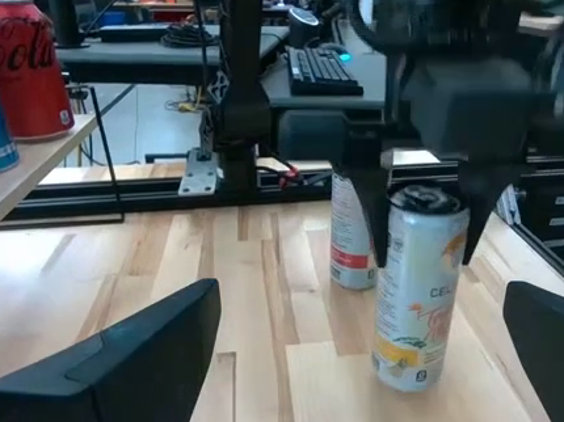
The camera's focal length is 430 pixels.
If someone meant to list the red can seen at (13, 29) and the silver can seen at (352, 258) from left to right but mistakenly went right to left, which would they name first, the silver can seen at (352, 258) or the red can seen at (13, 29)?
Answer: the silver can
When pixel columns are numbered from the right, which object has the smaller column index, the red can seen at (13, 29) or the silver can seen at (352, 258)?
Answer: the silver can
